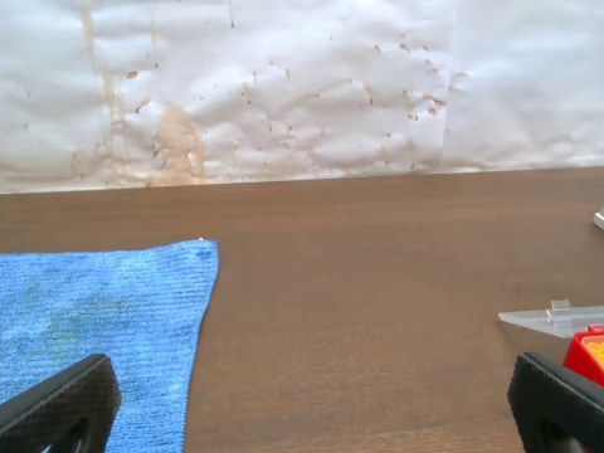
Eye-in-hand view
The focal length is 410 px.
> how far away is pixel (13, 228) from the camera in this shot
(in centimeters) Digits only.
51
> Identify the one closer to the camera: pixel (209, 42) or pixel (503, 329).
pixel (503, 329)
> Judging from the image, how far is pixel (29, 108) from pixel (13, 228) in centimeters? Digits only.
17
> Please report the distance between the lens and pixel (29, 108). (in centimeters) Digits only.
55
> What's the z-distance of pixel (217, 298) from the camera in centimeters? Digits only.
39
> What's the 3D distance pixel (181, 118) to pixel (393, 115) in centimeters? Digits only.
30
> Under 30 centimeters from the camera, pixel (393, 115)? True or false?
False
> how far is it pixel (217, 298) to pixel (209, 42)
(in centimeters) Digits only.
35
